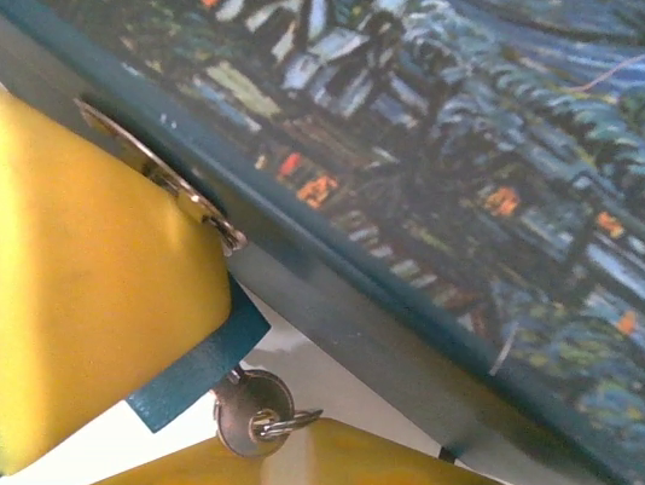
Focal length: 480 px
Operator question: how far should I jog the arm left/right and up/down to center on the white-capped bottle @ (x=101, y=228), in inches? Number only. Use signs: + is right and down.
no white-capped bottle visible
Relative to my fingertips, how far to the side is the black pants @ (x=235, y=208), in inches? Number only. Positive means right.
can't see any black pants
Find the flat box. Give the pixel, then the depth in inches.
(x=471, y=131), 1.8 inches
